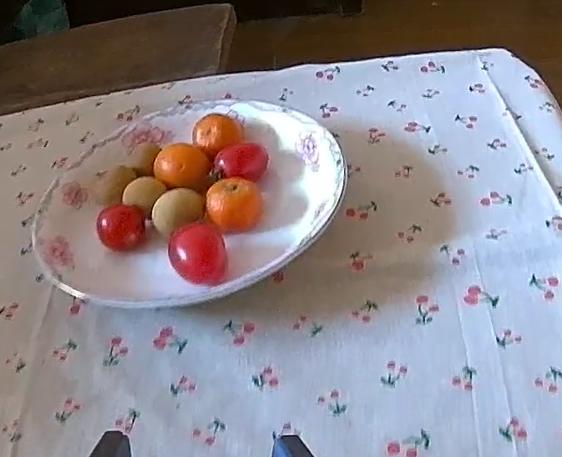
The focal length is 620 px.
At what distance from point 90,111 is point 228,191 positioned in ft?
0.708

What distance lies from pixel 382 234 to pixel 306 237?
6.4cm

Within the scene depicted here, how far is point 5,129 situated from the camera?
1.687 feet

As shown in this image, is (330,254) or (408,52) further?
(408,52)

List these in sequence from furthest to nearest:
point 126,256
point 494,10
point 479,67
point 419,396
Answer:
point 494,10
point 479,67
point 126,256
point 419,396

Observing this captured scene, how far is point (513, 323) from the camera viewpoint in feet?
0.965

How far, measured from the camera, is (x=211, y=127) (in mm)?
393

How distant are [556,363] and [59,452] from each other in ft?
0.799

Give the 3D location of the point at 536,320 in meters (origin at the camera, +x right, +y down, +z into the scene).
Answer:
(0.129, 0.043, 0.292)

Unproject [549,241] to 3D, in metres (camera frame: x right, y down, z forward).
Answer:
(0.147, 0.003, 0.320)

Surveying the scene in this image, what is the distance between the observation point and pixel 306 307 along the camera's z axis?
1.054 feet

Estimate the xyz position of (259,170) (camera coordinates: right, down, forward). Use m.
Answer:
(-0.013, -0.035, 0.379)

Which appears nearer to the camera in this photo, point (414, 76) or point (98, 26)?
point (414, 76)

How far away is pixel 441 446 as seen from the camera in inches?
9.98

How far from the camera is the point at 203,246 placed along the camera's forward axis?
0.320m

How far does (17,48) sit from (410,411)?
22.85 inches

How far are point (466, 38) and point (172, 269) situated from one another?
0.858 m

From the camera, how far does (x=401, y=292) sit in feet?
1.046

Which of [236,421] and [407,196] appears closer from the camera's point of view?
[236,421]

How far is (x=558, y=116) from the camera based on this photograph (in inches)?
16.12

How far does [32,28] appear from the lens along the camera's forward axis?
3.172 feet

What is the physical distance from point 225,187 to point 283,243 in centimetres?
4.7

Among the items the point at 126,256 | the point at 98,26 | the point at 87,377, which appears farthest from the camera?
the point at 98,26
